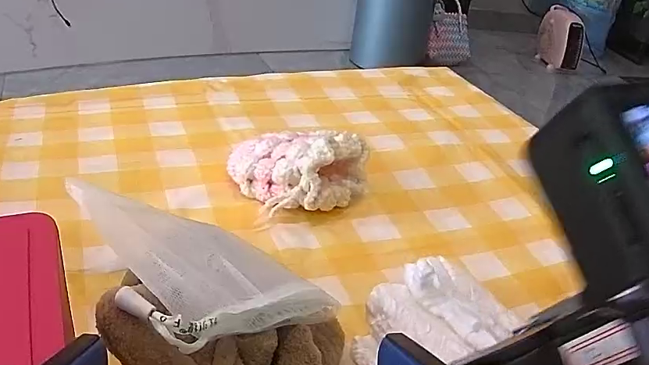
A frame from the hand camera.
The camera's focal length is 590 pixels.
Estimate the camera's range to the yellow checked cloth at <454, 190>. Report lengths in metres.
Approximately 0.460 m.
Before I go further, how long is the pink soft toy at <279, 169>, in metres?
I'd say 0.098 m.
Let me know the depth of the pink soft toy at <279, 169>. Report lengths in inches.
Roughly 15.7 in from the viewpoint.
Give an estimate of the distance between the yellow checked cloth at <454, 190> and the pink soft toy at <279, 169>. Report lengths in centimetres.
About 16.0 cm, straight-line.
